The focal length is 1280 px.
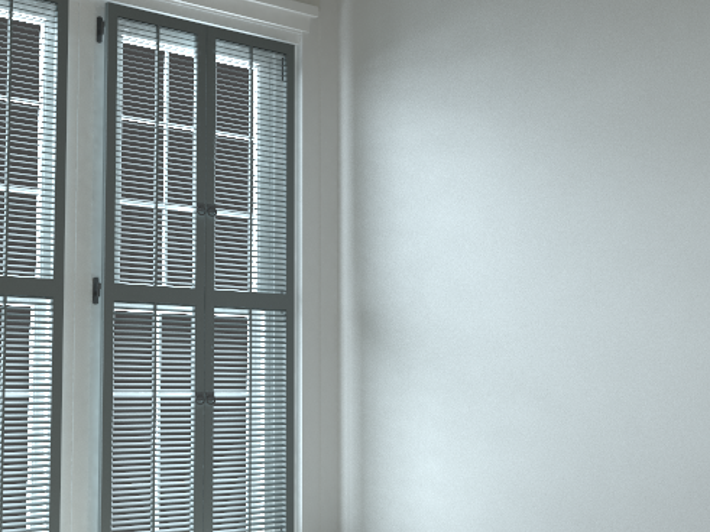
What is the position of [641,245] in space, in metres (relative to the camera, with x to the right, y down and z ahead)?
(0.88, -0.06, 4.09)

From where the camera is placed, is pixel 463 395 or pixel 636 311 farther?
pixel 463 395

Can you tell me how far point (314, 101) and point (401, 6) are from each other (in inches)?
19.4

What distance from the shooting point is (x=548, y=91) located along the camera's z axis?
14.3 ft

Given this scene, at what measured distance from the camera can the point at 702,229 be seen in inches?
155

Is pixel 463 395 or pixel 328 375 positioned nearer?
pixel 463 395

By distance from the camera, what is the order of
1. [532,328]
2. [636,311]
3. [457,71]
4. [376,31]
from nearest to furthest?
[636,311]
[532,328]
[457,71]
[376,31]

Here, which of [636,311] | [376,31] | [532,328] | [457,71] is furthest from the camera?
[376,31]

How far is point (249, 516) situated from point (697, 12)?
7.45 feet

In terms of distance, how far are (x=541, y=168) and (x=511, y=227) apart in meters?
0.23

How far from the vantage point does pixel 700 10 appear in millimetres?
3997

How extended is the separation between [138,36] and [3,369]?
1.30m

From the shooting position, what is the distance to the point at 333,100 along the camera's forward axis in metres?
5.08

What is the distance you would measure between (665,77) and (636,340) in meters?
0.81

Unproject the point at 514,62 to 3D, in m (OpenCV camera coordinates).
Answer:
(0.54, -0.70, 4.48)

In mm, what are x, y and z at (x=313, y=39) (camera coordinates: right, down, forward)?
(-167, -886, 5037)

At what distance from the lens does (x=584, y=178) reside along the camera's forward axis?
4247 millimetres

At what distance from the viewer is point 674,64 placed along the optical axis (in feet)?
13.3

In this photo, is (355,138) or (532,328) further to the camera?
(355,138)

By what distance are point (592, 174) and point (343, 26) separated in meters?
1.35

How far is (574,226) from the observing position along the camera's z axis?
426cm

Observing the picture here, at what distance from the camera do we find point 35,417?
4013 millimetres

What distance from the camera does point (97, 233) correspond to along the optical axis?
4.30 metres
